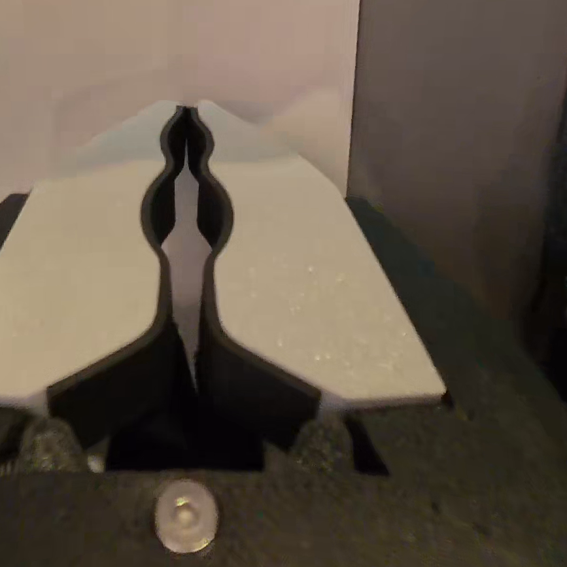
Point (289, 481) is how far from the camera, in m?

0.059 m

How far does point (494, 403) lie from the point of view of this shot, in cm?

7.3 cm

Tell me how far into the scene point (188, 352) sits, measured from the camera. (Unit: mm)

141 mm

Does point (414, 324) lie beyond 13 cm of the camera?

No

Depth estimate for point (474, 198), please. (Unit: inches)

6.0 in

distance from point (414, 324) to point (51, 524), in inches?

2.0 in

